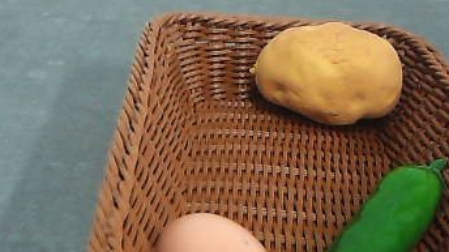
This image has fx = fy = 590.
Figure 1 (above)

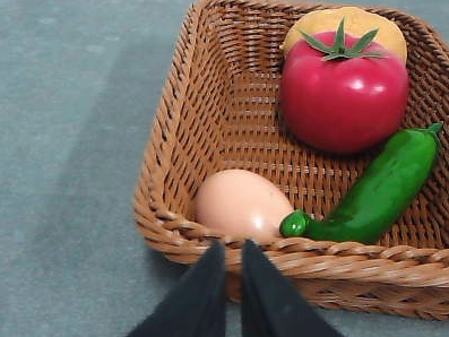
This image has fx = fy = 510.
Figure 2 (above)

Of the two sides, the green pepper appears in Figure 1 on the right.
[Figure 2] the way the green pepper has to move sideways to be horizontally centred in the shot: left.
